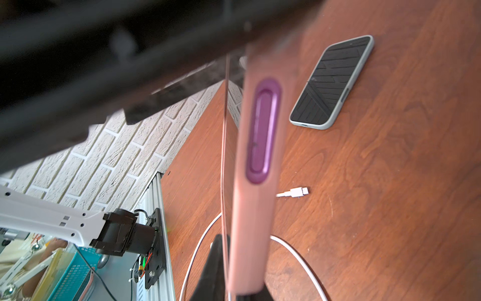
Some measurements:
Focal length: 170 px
Question: The phone near [319, 102] is how far from the camera? (in metres)
Answer: 0.268 m

Question: How long is it, the phone near [319, 102]? (in metres)
Answer: 0.157 m

